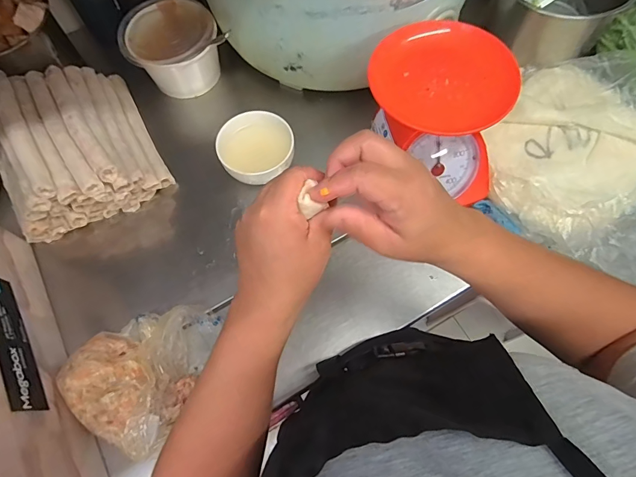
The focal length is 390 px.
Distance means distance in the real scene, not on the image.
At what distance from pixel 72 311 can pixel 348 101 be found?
0.520m

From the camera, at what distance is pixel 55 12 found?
0.674 meters

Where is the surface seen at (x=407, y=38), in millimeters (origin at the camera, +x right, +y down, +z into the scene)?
(105, -235, 463)

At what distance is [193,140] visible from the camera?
2.335 ft

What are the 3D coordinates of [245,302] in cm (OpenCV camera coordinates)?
(-5.1, 4.6, 27.2)

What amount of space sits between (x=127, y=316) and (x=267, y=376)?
47.0cm

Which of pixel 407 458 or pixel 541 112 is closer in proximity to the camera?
pixel 407 458

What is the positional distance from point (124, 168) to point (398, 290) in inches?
15.71

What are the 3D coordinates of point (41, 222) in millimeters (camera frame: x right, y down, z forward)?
(-366, -20, 514)

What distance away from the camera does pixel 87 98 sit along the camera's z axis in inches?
22.14

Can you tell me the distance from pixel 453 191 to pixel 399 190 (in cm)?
32.7

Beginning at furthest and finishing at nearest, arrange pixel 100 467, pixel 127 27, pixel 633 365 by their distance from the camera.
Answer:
pixel 127 27 > pixel 100 467 > pixel 633 365

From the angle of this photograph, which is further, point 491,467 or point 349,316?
point 349,316

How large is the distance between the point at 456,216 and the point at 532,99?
40.9cm

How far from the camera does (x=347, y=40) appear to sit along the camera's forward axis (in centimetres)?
50.8

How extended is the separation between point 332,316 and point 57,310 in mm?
376

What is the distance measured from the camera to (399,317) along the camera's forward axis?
0.498 meters

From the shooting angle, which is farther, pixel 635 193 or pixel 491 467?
pixel 635 193

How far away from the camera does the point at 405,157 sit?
0.255 meters

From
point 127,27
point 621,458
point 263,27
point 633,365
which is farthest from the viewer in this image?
point 127,27

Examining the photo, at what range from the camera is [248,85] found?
27.30 inches

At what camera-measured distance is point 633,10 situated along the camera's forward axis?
60.1 cm

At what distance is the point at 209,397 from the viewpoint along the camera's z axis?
0.280 meters
